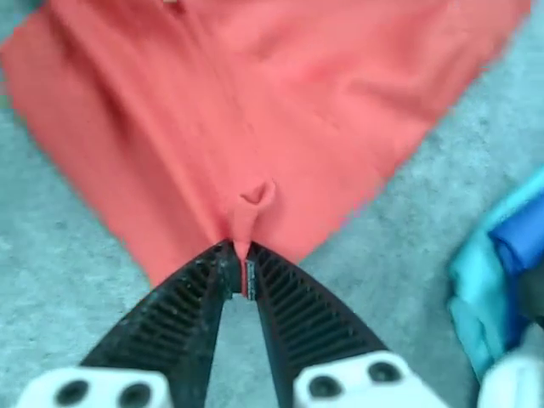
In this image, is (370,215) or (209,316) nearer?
(209,316)

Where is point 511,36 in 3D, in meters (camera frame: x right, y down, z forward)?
(0.117, -0.077, 0.184)

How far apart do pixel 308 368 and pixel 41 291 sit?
121mm

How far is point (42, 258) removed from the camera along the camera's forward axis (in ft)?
0.497

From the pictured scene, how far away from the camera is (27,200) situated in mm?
147

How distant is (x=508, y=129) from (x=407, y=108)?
69mm

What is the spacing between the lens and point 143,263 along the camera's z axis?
0.155m

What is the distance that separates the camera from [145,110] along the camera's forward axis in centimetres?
13.8

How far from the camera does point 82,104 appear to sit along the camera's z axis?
0.137 metres

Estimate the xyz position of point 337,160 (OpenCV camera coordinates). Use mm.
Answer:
(29, -16, 157)

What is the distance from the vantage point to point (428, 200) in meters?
0.188

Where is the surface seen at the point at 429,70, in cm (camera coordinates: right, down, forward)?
(6.6, -5.3, 15.8)

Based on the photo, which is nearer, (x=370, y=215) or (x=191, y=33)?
(x=191, y=33)

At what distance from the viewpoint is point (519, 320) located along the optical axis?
0.592 feet

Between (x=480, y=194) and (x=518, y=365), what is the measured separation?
8.1cm

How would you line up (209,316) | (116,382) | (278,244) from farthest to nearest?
(278,244)
(209,316)
(116,382)

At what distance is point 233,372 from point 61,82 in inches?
5.50

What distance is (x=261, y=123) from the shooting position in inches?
5.95

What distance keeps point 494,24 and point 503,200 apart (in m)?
0.084

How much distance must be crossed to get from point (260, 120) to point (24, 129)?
3.44 inches

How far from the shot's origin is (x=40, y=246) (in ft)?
0.495

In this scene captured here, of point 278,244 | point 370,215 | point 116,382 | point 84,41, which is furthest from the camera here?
point 370,215

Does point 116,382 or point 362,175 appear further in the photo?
point 362,175
